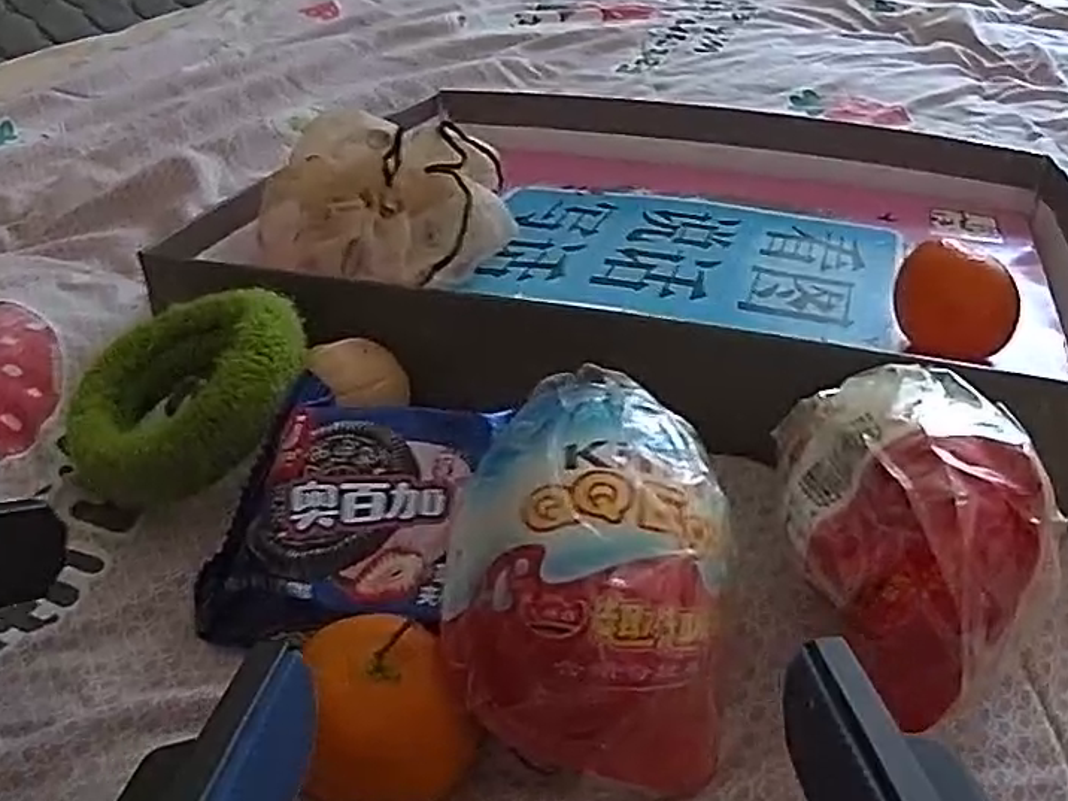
If y grows downward from the top of the photo, does the orange at x=953, y=299 have a smaller y than the red wrapped snack? Format: JSON -> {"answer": "yes"}
If the image were flipped so that up becomes down, which side of the orange at x=953, y=299 would the blue cookie pack be on, left or right? Format: JSON -> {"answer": "left"}
With only the camera's flash lighting them and equally reflective surfaces, which should I tell someone will look dimmer, the red wrapped snack or the orange at x=953, y=299? Format: JSON -> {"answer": "the orange"}
Would the blue cookie pack be in the half of this photo touching the neighbouring image if the neighbour went on the right? Format: JSON -> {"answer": "no"}
If a level laser beam moves downward across the image from its top, which of the orange at x=953, y=299 or the red wrapped snack does it cross first? Format: JSON -> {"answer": "the orange"}
Should a planner that only sees the right half of the picture be able to grasp the red wrapped snack? Format: JSON -> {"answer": "yes"}
